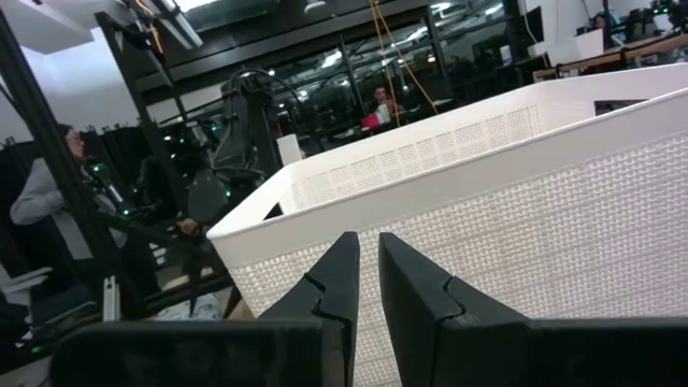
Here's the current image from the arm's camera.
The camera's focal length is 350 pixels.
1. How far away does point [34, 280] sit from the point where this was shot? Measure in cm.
208.6 centimeters
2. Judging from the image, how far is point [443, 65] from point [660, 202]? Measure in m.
4.492 meters
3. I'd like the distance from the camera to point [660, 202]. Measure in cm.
20.0 centimeters
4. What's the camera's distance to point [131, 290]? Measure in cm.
69.8 centimeters
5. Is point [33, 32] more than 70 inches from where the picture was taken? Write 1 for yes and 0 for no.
1
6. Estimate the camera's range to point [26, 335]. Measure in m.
0.713 meters
